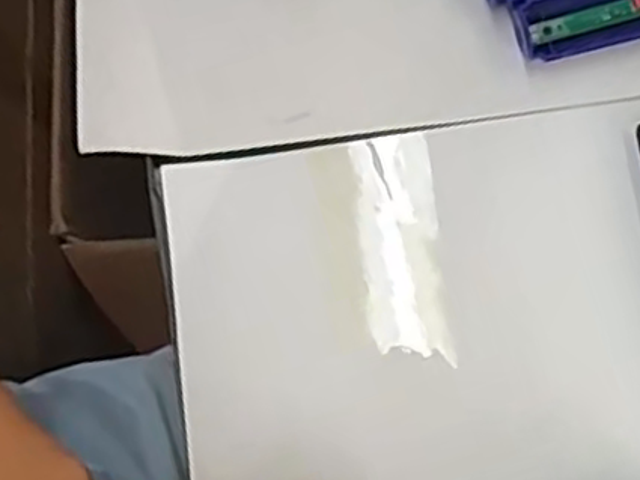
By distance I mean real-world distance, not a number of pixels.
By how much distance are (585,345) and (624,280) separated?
0.036m

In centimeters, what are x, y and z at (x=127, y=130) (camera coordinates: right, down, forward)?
(-8.5, -5.0, 45.4)

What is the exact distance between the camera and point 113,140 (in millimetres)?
450

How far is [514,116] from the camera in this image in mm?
445

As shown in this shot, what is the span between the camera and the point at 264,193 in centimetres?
45.2

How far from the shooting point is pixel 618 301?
425 millimetres

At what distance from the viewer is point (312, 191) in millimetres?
451

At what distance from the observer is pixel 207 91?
460mm

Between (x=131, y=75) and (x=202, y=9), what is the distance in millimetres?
47

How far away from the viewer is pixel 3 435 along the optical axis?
405 mm

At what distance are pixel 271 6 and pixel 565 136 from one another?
155 millimetres

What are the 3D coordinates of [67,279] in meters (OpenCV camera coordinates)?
(-0.241, 0.037, 0.984)

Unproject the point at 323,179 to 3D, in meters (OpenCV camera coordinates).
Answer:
(0.003, -0.028, 0.451)

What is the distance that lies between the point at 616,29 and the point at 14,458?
0.324m

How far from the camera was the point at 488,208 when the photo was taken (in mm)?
441

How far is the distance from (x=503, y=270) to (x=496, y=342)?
3.3 centimetres

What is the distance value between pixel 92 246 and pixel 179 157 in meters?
0.352

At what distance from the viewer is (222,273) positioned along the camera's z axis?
1.468 ft
